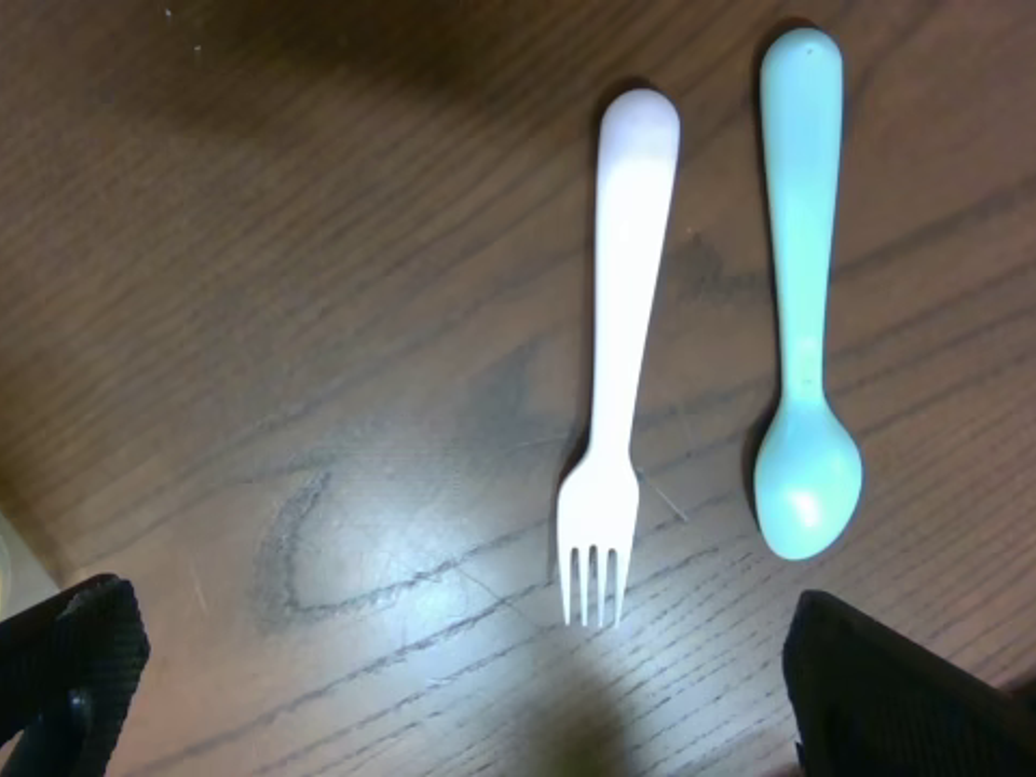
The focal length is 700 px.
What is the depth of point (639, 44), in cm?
19.0
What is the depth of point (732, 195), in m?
0.20
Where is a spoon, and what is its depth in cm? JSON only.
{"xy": [808, 478], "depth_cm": 21.1}
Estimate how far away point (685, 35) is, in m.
0.19
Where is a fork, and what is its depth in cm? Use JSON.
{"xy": [639, 130], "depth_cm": 18.9}
